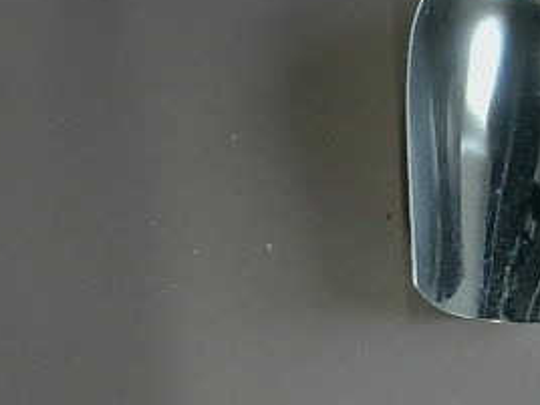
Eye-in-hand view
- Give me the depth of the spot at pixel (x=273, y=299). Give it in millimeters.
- 346 millimeters
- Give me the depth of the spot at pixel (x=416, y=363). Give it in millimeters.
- 346 millimeters
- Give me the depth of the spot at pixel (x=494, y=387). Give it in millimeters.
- 346 millimeters
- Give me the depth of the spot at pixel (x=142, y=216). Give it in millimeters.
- 345 millimeters
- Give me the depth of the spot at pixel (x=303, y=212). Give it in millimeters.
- 344 millimeters
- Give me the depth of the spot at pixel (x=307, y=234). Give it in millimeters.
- 345 millimeters
